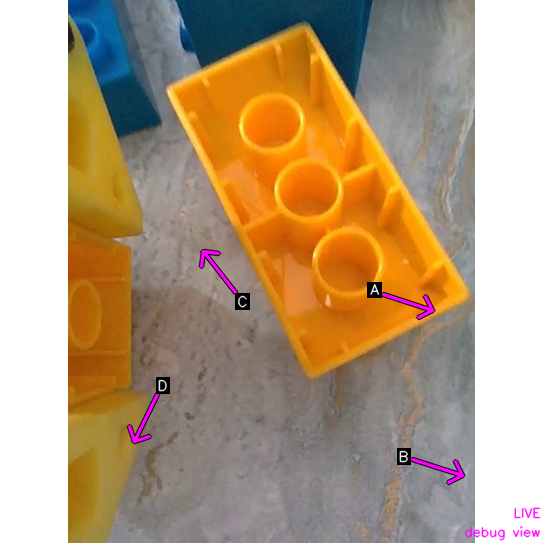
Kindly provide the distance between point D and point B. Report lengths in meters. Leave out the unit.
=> 0.066
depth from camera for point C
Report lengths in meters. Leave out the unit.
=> 0.109
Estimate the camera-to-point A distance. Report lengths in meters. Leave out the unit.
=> 0.077
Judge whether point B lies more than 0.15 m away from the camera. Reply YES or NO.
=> NO
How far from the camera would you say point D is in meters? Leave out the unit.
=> 0.082
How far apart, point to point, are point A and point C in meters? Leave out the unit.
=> 0.055
